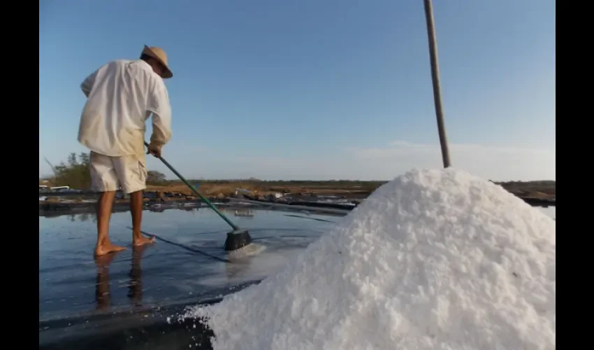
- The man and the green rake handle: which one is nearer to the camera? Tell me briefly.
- It's the man.
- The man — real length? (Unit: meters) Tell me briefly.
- Roughly 1.49 m at its longest.
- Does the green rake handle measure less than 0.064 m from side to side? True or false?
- True
